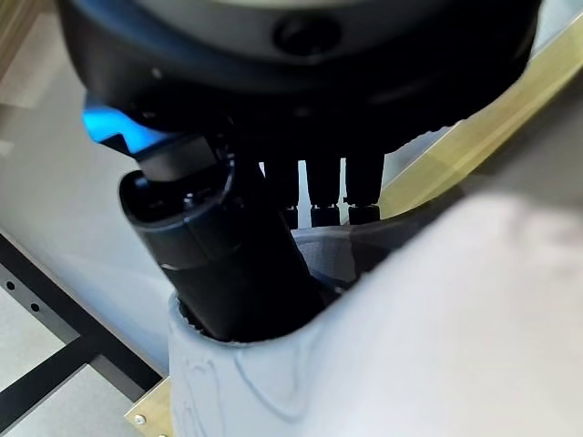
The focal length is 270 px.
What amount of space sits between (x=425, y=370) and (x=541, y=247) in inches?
1.12

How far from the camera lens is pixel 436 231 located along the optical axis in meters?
0.051

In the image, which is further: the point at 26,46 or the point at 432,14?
the point at 26,46

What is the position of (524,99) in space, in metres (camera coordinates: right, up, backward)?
(0.138, 0.074, -0.160)

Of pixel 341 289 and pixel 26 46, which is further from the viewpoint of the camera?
pixel 26 46

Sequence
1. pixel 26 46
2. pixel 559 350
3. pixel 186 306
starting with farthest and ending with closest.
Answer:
1. pixel 26 46
2. pixel 186 306
3. pixel 559 350

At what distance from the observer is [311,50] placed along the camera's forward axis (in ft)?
0.131

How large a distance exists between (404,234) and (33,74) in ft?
0.939

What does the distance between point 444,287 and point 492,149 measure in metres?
0.171

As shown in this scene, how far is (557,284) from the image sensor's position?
42 mm

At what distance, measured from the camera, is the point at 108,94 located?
43mm

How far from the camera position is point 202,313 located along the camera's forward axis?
0.056 m

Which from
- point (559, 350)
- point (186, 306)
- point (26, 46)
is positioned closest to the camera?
point (559, 350)

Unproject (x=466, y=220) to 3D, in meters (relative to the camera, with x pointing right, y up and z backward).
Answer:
(0.032, 0.001, -0.050)

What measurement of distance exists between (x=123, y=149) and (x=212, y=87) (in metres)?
0.021

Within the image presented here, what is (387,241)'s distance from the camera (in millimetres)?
72

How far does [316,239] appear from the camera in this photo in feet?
0.268

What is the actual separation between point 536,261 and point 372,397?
0.111ft

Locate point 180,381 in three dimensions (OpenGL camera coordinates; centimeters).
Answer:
(-2.5, -3.6, -6.4)

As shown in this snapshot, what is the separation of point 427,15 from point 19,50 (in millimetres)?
292

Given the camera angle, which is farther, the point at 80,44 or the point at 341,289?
the point at 341,289

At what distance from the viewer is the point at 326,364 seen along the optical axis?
4.6 cm

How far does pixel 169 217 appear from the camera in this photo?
0.046 meters
